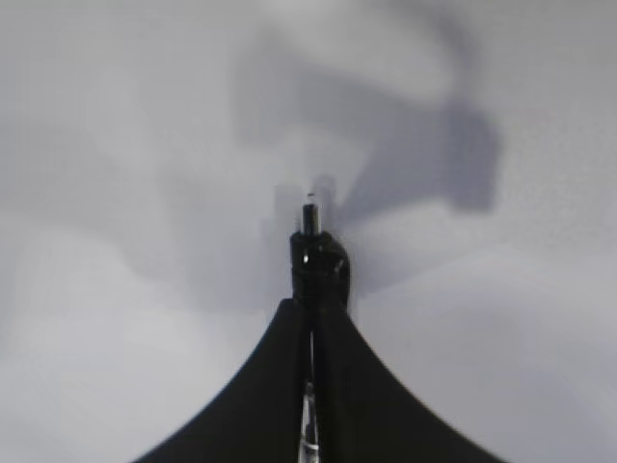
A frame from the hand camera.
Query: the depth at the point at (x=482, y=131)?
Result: 12 cm.
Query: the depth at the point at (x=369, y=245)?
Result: 13 cm.
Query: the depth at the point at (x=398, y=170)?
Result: 12 cm.
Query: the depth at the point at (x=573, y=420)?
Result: 15 cm.
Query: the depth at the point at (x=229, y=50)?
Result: 12 cm.
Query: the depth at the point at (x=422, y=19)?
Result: 11 cm.
